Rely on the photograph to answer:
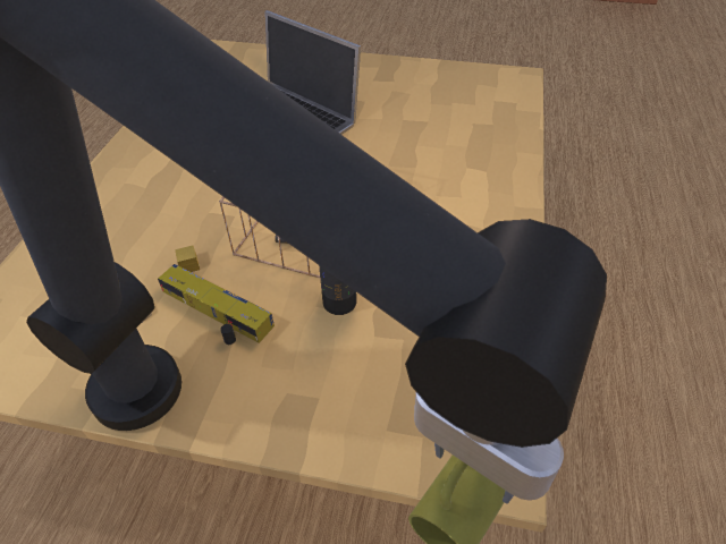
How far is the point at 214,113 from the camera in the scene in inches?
13.37

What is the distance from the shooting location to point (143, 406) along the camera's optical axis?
83.0 centimetres

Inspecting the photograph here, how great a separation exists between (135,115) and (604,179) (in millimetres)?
2176

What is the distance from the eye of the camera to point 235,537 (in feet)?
4.37

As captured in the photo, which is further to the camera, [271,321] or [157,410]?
[271,321]

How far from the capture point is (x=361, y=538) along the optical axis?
1.33 meters

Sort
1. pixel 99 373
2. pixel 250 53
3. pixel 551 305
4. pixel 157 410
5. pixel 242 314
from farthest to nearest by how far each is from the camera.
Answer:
pixel 250 53 → pixel 242 314 → pixel 157 410 → pixel 99 373 → pixel 551 305

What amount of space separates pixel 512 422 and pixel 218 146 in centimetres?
24.8

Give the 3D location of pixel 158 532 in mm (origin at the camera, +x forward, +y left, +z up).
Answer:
(1343, 483, -614)

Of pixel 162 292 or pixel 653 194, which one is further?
pixel 653 194

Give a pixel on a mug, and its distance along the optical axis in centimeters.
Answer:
(457, 507), 54.1 centimeters

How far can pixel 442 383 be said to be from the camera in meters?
0.36

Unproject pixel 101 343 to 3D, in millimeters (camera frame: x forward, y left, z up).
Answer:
(704, 323, -89)

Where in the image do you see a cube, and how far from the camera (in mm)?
[187,258], 1036 mm

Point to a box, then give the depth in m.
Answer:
[217, 303], 0.959 m

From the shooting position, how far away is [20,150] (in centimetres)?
46.9

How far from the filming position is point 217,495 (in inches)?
55.11

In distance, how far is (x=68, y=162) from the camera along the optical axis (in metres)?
0.51

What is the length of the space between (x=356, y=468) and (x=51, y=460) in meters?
1.06

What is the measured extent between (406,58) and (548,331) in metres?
1.44
